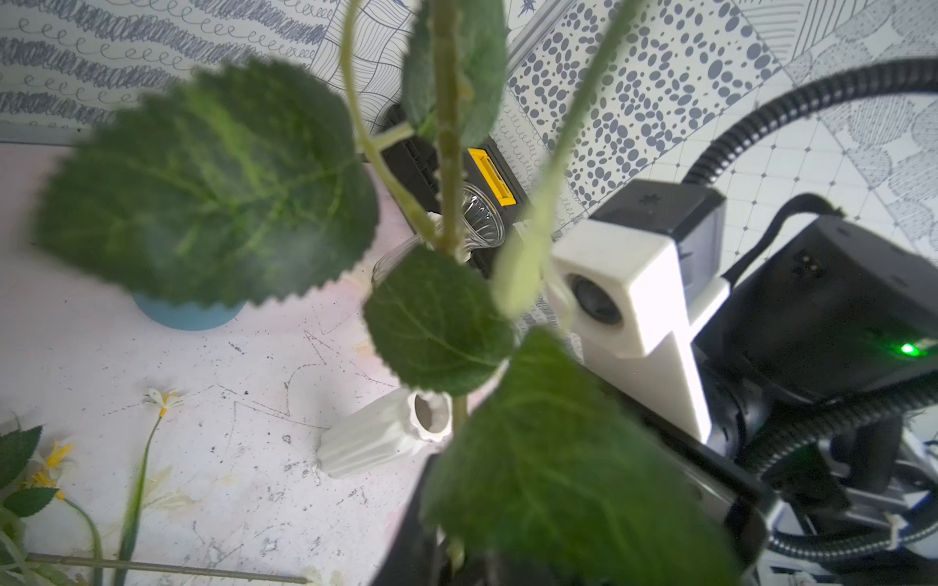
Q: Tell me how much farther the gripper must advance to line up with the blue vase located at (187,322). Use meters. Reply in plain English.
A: The axial distance from the jaws to the blue vase located at (187,322) is 0.213 meters.
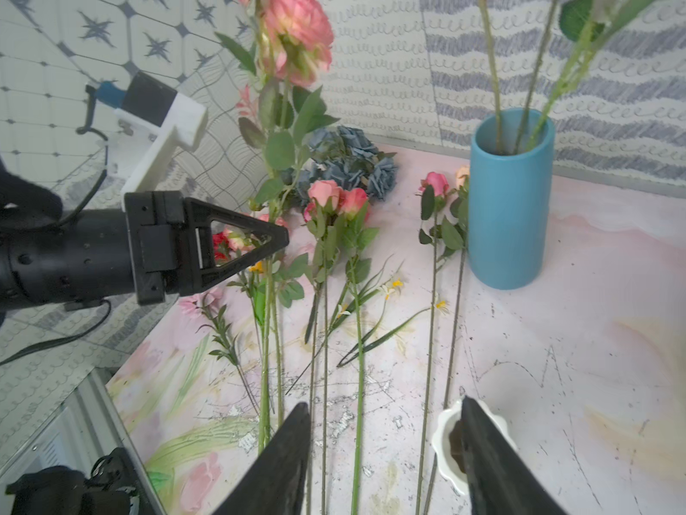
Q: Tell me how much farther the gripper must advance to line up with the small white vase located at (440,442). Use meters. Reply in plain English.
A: The axial distance from the jaws to the small white vase located at (440,442) is 0.057 meters.
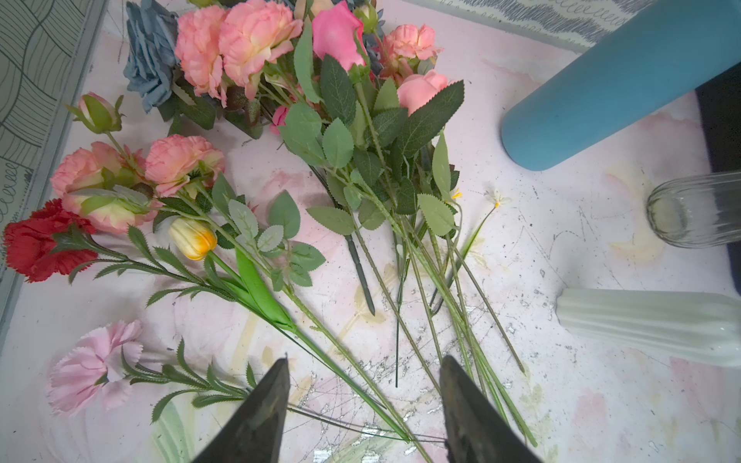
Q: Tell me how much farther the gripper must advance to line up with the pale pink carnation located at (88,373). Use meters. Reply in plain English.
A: The axial distance from the jaws to the pale pink carnation located at (88,373) is 0.074 meters.
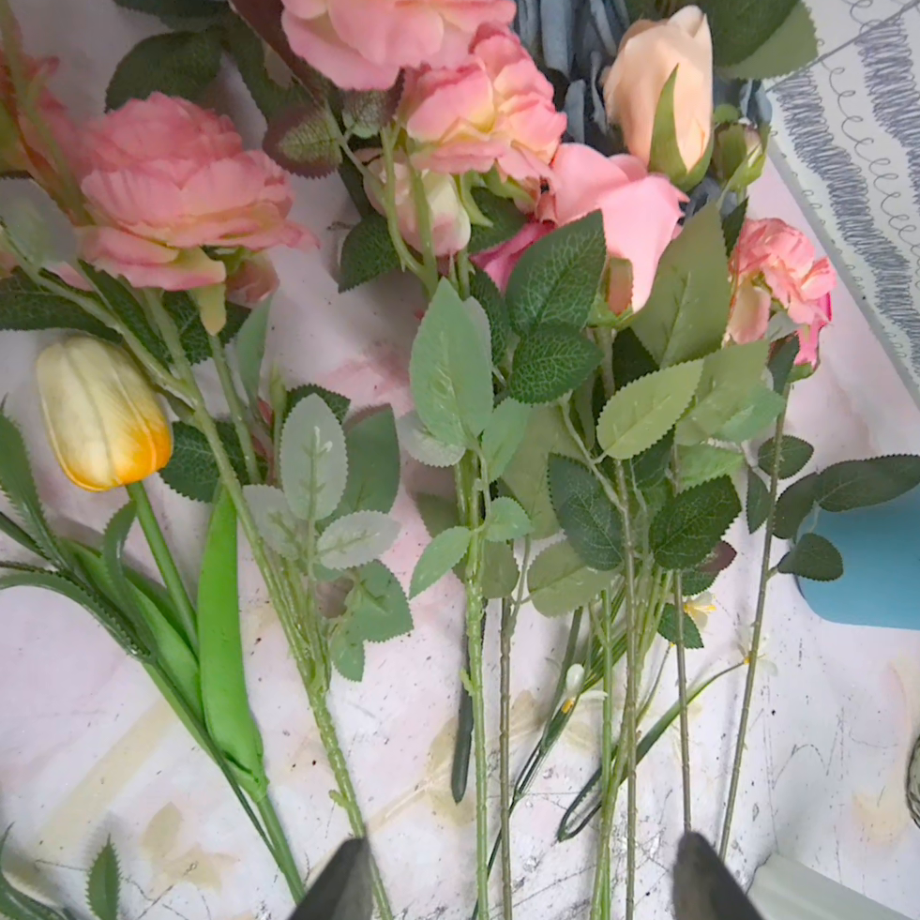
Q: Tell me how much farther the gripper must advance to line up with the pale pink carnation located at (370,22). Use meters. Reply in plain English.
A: The axial distance from the jaws to the pale pink carnation located at (370,22) is 0.138 meters.
